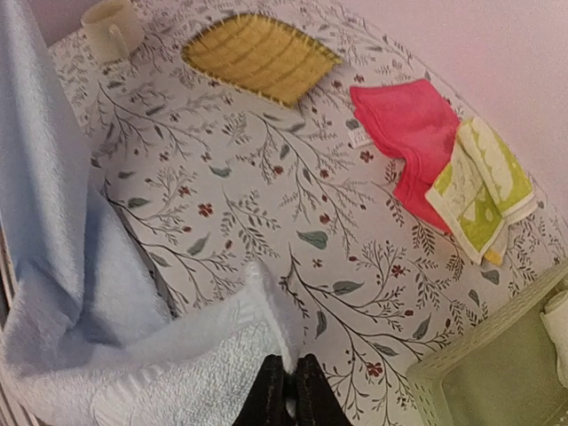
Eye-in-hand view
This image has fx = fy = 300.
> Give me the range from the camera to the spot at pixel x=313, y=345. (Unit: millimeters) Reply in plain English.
The depth of the spot at pixel x=313, y=345 is 273 millimeters.
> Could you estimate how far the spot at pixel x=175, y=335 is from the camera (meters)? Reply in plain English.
The estimated depth of the spot at pixel x=175, y=335 from the camera is 0.240 meters.
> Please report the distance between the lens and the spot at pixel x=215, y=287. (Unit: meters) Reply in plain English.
The depth of the spot at pixel x=215, y=287 is 0.292 meters.
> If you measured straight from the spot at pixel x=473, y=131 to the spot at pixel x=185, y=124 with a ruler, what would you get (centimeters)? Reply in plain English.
The spot at pixel x=473, y=131 and the spot at pixel x=185, y=124 sit about 35.7 centimeters from each other.
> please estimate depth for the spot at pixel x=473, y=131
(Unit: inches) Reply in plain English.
From where the picture was taken, the spot at pixel x=473, y=131 is about 11.7 inches away.
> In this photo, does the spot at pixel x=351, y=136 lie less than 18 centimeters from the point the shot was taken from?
No
